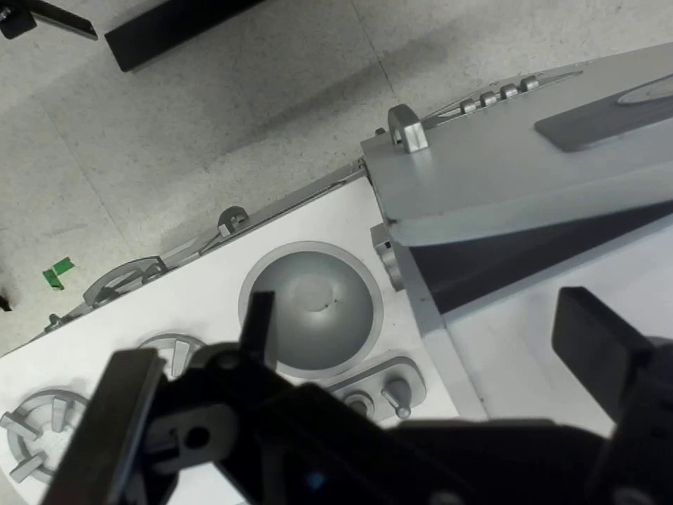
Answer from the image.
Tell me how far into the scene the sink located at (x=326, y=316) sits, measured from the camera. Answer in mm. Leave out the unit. 640
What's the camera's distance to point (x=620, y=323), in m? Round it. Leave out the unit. 0.14
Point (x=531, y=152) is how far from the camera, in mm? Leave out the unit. 204
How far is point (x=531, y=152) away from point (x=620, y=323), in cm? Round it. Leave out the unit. 9
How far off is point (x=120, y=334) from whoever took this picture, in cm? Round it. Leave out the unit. 62
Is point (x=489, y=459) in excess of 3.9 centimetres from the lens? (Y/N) Y.
